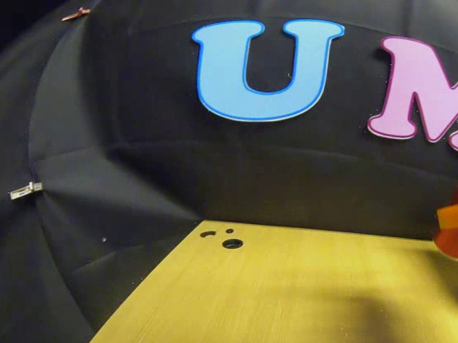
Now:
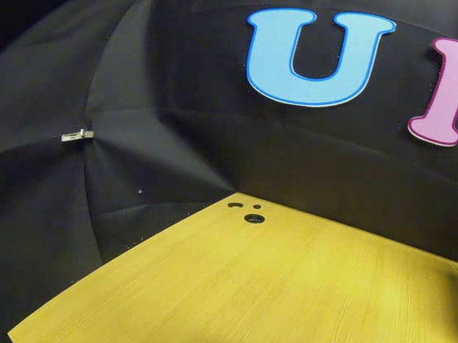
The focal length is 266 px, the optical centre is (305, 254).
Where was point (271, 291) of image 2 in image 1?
[286, 312]
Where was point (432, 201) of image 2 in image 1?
[400, 192]
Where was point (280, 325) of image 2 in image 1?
[311, 342]
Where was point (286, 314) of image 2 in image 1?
[311, 329]
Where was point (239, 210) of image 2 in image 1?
[214, 238]
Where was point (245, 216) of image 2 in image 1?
[222, 243]
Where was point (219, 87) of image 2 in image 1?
[168, 114]
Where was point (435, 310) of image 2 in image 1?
[433, 290]
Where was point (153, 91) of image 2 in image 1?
[98, 128]
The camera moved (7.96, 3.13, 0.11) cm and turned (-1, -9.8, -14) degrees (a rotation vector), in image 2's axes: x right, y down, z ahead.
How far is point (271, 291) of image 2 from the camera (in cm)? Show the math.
Match in image 1: (286, 312)
Lens distortion: too large to triangulate
Depth by eye ~ 47.1 cm
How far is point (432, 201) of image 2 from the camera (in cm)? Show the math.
Match in image 1: (400, 192)
Lens distortion: too large to triangulate
Depth by eye ~ 58.5 cm
